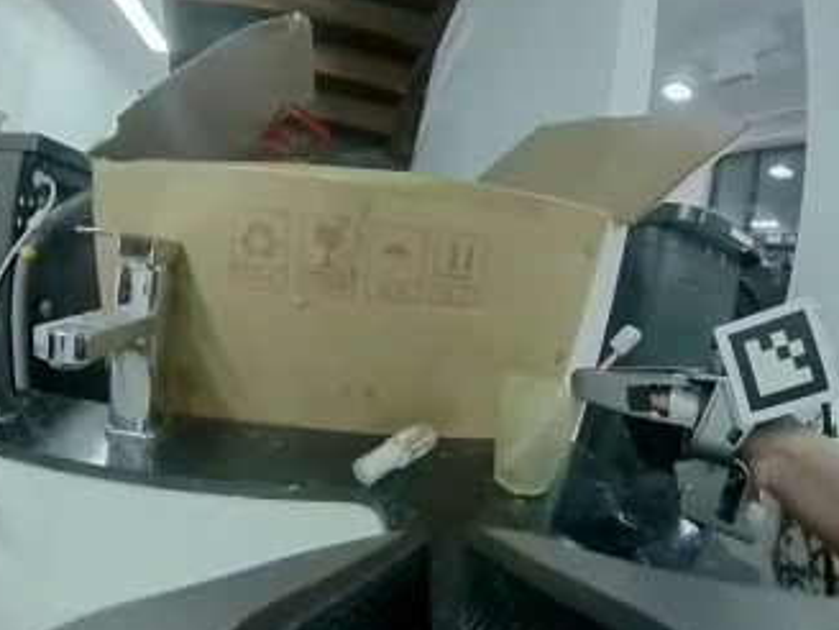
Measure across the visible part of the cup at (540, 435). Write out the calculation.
Real span ≈ 7.1 cm
Edge pixels: (495, 430), (571, 440)
Apparent span = √((571 - 495)² + (440 - 430)²) = 77 px
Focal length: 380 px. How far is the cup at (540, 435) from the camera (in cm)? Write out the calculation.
Depth = focal length · real span / apparent span = 380 · 7.1 / 77 = 35.0 cm
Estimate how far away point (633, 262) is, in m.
0.880
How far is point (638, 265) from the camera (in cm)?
87.3
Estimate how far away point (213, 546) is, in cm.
20.2
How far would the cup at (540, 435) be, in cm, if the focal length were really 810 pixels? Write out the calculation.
Depth = focal length · real span / apparent span = 810 · 7.1 / 77 = 74.7 cm
